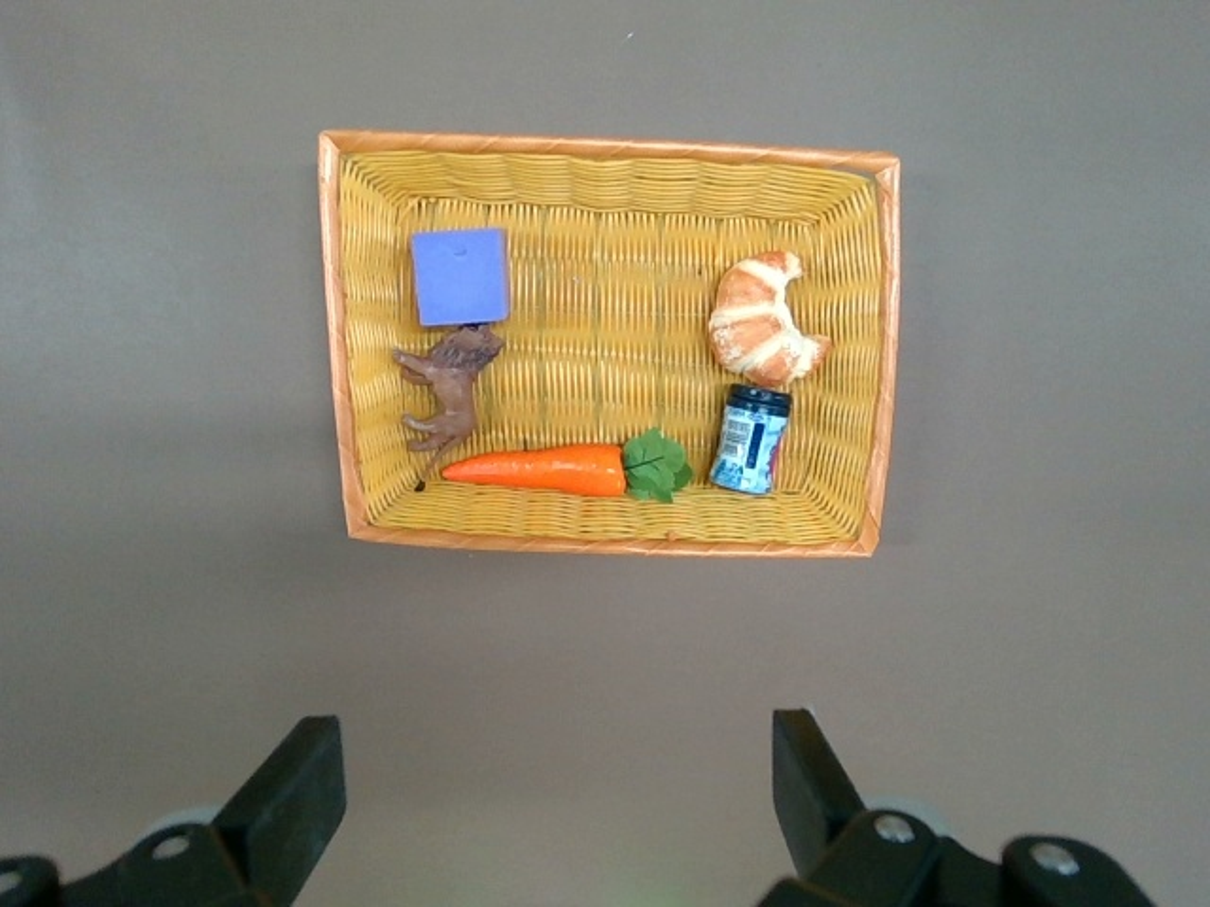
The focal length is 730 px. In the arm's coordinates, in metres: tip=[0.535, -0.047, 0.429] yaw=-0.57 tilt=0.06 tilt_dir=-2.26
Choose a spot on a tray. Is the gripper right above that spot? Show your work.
Tray: at (337, 341)
Going straight down, the gripper lands at: (593, 444)
Offset right in the image ~ -0.174 m
Offset up in the image ~ 0.080 m
Image right, in the arm's axes = (cos(yaw), sin(yaw)) = (cos(-0.57), sin(-0.57)) = (0.842, -0.540)
Image up, in the arm's axes = (-sin(yaw), cos(yaw)) = (0.540, 0.842)
Move = offset right * image right + offset up * image up = -0.174 * (0.842, -0.540) + 0.080 * (0.540, 0.842) = (-0.103, 0.161) m
Goal = tip + move = (0.535, -0.047) + (-0.103, 0.161) = (0.432, 0.114) m
Distance to move = sqrt((-0.103)**2 + 0.161**2) = 0.191 m
Lined up (within 0.02 m)? 0.191 >= 0.02, so no
